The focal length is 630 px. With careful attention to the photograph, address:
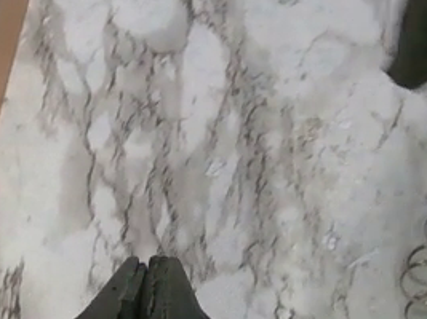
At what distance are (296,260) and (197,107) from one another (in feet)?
0.320

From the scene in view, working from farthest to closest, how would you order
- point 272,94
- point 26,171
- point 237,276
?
point 26,171 → point 272,94 → point 237,276

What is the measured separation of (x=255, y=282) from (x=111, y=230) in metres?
0.081

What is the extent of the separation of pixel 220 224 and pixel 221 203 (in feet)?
0.035

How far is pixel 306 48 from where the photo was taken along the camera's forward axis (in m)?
0.327

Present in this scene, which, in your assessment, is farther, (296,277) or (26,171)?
(26,171)

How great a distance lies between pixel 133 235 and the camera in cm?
31.8

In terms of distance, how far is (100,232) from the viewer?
1.062 feet

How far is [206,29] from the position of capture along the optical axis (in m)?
0.348

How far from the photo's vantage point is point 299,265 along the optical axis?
28.9cm

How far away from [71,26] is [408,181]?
21.5 centimetres

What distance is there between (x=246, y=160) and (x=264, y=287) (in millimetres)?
64

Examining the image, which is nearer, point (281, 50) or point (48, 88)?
point (281, 50)

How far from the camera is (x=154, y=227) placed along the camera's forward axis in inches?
12.44

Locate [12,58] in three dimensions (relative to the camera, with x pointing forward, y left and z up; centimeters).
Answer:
(37.9, 12.3, 6.2)

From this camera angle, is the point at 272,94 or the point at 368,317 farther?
the point at 272,94

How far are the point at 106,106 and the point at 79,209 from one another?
0.061 m

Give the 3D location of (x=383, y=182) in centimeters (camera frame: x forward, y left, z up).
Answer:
(29.2, -7.7, -1.1)

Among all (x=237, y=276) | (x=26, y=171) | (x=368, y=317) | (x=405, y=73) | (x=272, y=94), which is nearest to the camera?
(x=405, y=73)

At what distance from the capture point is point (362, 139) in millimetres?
301

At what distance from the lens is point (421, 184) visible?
0.286 meters

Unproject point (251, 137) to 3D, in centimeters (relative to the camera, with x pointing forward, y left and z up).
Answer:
(31.8, -1.9, 1.1)

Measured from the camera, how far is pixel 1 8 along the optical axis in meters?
0.368
